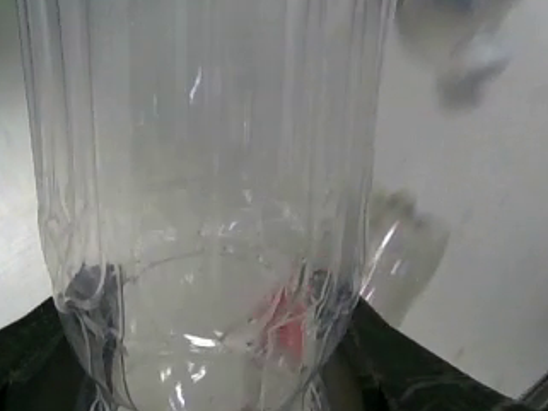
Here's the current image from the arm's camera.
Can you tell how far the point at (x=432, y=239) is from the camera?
429 millimetres
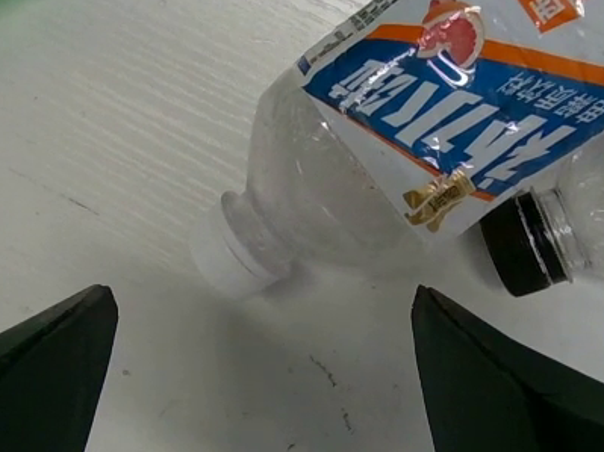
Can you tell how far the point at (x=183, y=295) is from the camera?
228 millimetres
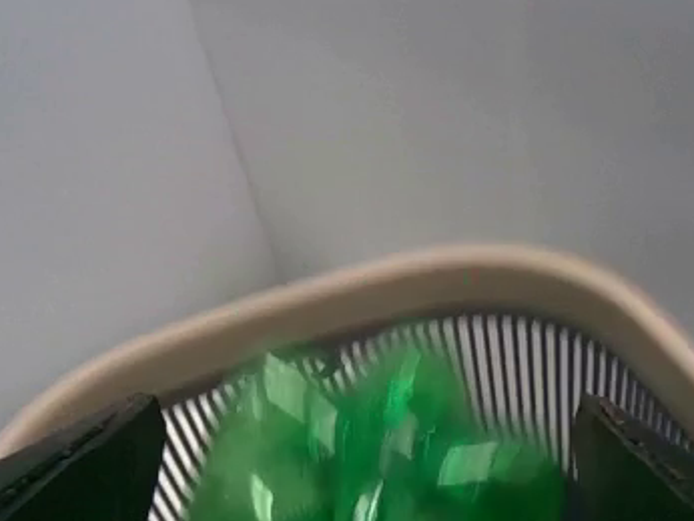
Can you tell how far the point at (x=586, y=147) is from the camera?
388 millimetres
